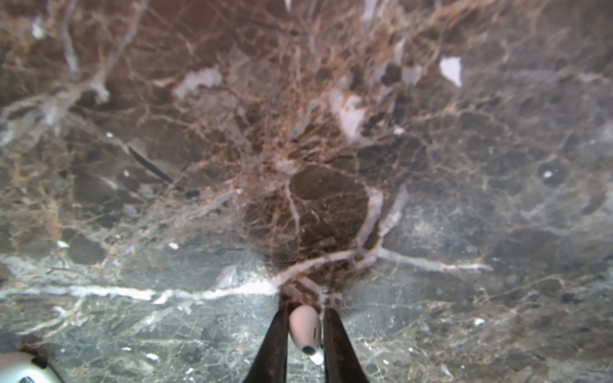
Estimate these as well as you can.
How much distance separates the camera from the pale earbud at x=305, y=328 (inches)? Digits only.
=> 3.3
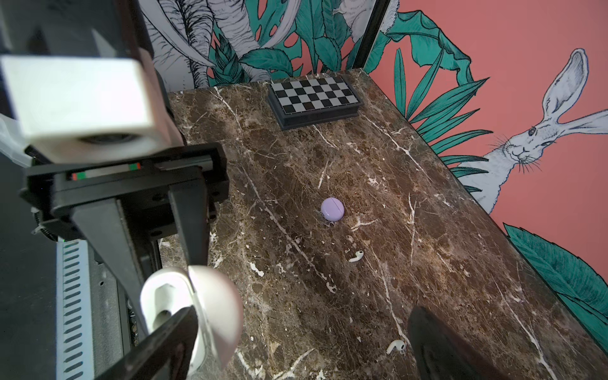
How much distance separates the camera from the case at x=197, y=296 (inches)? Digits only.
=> 3.8
